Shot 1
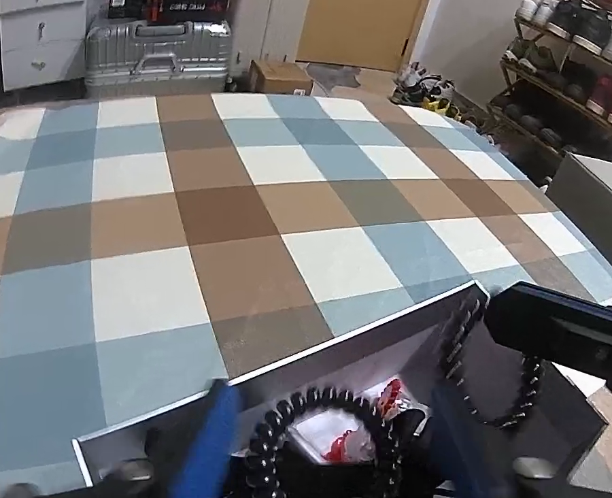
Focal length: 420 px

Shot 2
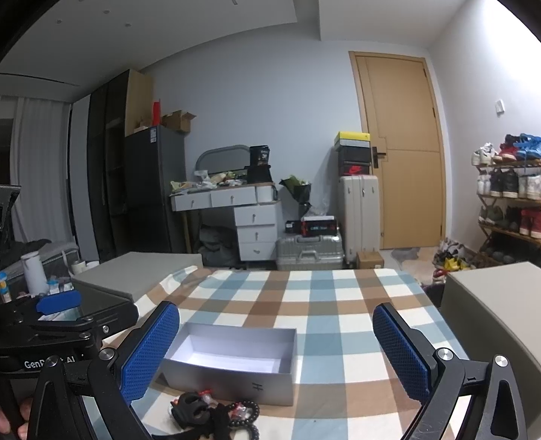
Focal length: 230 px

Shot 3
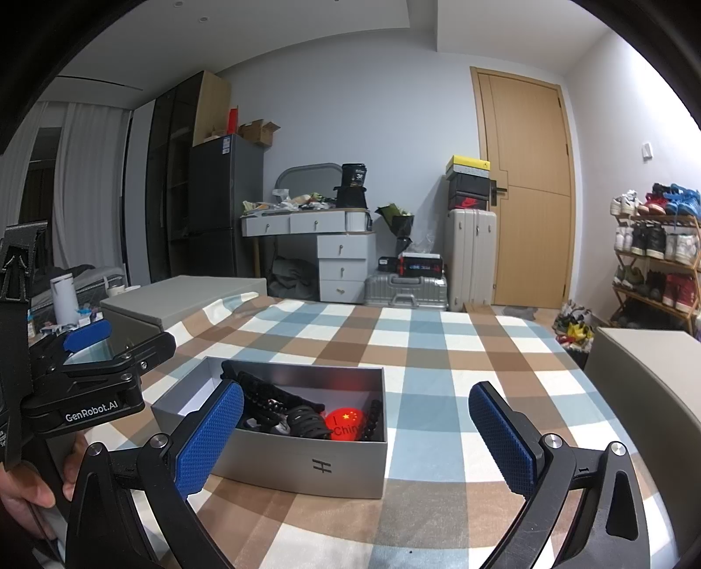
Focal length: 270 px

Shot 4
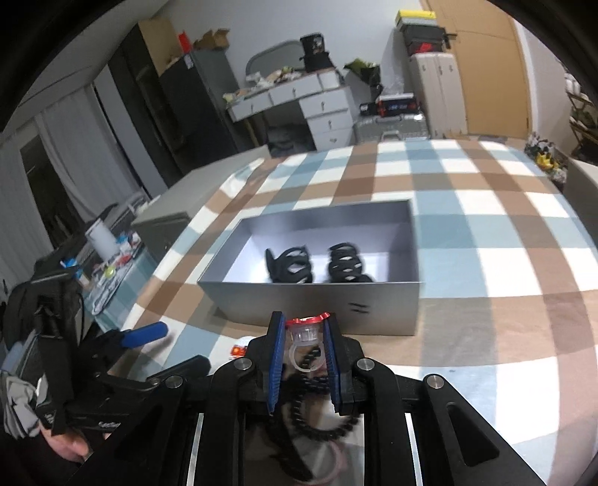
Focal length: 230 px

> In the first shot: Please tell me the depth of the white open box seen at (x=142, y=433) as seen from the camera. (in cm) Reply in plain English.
It's roughly 11.1 centimetres from the lens.
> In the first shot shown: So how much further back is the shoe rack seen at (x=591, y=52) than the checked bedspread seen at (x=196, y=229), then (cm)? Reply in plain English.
Roughly 80.9 centimetres.
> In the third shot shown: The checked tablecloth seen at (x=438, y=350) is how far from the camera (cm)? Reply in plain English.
I'd estimate 40.2 centimetres.
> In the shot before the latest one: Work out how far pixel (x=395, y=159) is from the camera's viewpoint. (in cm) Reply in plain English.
Somewhere near 191.0 centimetres.
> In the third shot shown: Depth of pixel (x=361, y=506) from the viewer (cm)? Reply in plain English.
15.5 centimetres or so.
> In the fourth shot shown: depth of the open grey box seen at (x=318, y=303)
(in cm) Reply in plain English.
It's about 15.9 centimetres away.
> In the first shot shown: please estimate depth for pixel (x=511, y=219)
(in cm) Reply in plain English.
I'd estimate 37.7 centimetres.
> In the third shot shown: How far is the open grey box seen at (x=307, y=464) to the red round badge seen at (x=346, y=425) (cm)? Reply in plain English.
6.9 centimetres or so.
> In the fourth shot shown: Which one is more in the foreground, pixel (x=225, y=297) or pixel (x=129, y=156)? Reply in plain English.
Going with pixel (x=225, y=297).
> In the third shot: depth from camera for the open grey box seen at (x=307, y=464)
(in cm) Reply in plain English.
About 15.3 centimetres from the camera.
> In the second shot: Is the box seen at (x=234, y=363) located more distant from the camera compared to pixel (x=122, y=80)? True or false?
False
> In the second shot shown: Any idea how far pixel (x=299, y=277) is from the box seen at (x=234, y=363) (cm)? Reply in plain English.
Approximately 37.1 centimetres.
